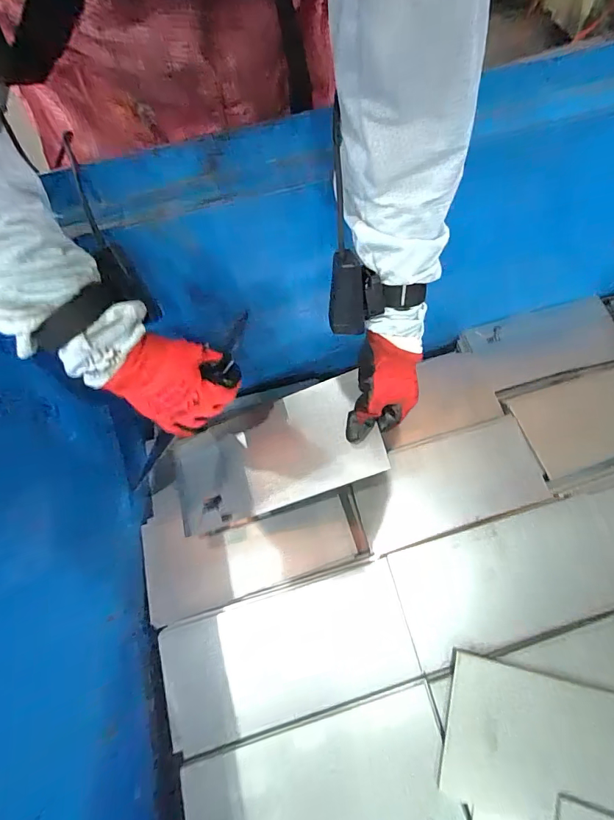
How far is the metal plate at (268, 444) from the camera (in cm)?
46.9
